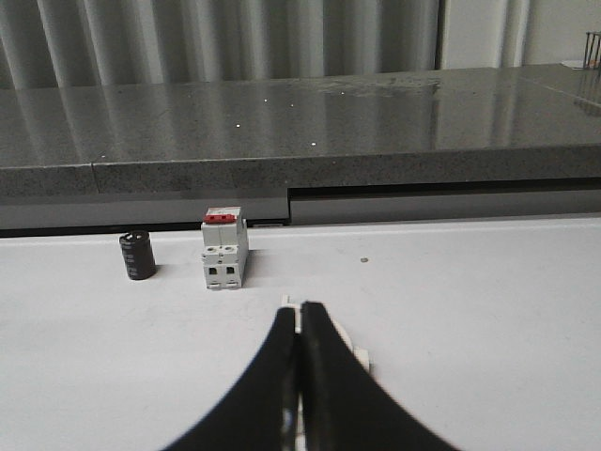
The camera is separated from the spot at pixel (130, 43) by 107.3 centimeters.
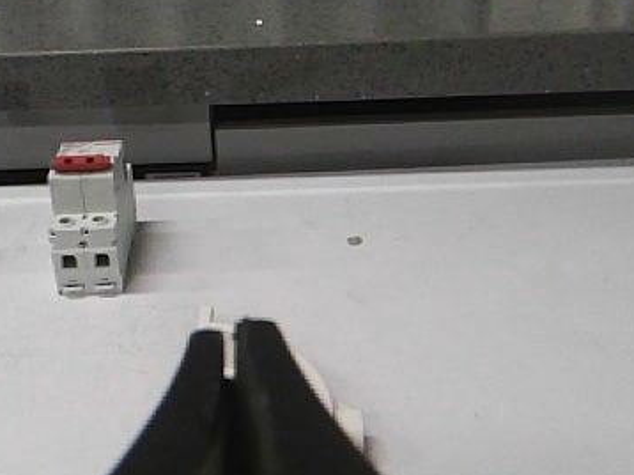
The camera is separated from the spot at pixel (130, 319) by 45.3 centimeters.
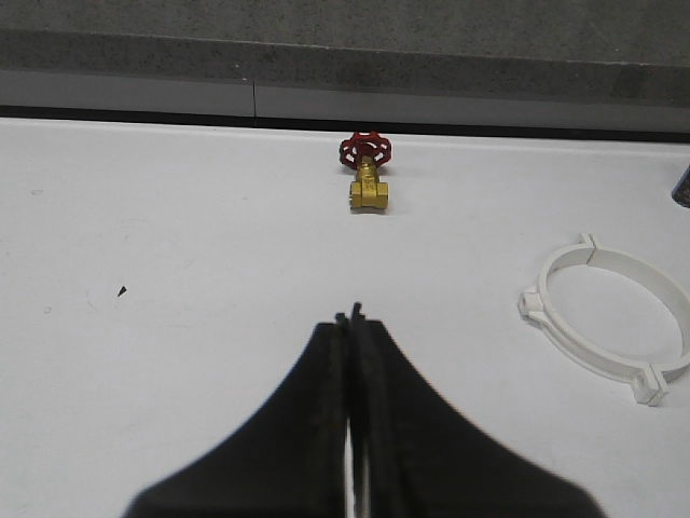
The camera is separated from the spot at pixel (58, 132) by 54.9 centimeters.
